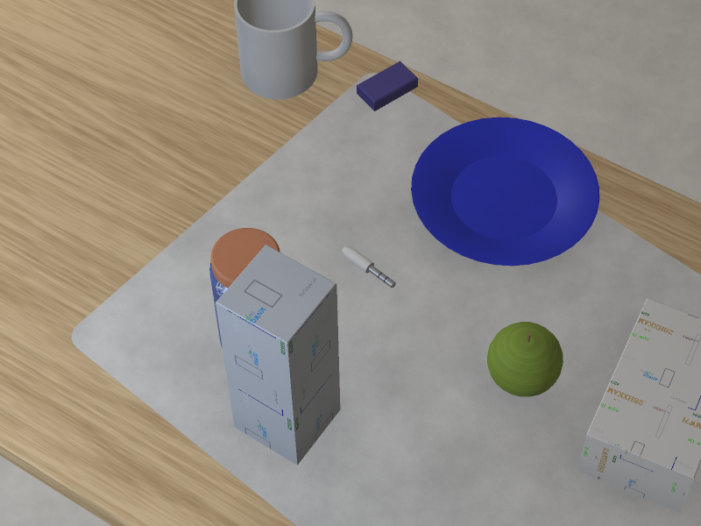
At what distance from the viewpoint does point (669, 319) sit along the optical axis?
1262 millimetres

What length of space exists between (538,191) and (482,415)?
255 mm

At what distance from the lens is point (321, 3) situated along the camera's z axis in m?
2.607

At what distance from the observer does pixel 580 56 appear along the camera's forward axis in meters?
2.527

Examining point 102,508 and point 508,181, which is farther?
point 508,181

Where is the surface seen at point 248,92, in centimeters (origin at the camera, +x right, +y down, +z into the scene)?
(-10.5, -17.6, 150.4)

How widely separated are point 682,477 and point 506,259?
279 millimetres

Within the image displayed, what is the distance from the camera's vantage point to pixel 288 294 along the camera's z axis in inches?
44.05

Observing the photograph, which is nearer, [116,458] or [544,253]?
[116,458]

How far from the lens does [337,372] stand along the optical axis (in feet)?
4.037

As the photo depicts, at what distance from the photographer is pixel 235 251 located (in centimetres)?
122.2

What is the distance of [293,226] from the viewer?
4.605 feet

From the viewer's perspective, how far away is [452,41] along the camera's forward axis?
2.550 meters

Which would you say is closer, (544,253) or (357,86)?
(544,253)

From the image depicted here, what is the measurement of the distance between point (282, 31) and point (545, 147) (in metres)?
0.282

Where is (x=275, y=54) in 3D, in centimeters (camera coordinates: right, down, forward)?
(-7.4, -20.6, 144.3)

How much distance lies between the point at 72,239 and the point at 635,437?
56.4 centimetres
